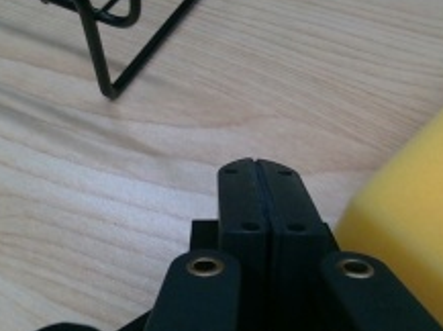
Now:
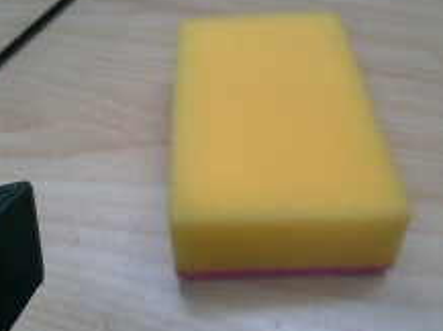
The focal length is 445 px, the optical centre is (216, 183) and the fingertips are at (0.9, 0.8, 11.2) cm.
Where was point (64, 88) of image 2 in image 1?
[268, 71]
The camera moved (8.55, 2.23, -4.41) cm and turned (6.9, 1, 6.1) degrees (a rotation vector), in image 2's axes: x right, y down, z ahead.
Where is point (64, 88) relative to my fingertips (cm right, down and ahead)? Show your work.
Same point in image 1: (268, 71)
Lens distortion: small
Without the rotation = (268, 71) rotated by (-6.9, -1, -6.1) degrees = (250, 122)
Disparity in x = 250 - 64 = 186 px
Pixels from centre = 250 - 216 = 34 px
Depth = (focal length * move right - pixels from centre * move ahead) / disparity = (445 * 8.55 - 34 * (-4.41)) / 186 = (3804.75 - (-149.94)) / 186 = 3954.69 / 186 = 21.3 cm
Right of the camera = (x - centre x) * depth / focal length = (64 - 216) * 21.3 / 445 = -7.3 cm
Down from the camera = (y - centre y) * depth / focal length = (88 - 183) * 21.3 / 445 = -4.5 cm
Offset = (right, down, depth) - fingertips = (-7.3, -4.5, 21.3) - (0.9, 0.8, 11.2) = (-8.2, -5.3, 10.1) cm
Would the fingertips close on that exact spot? no
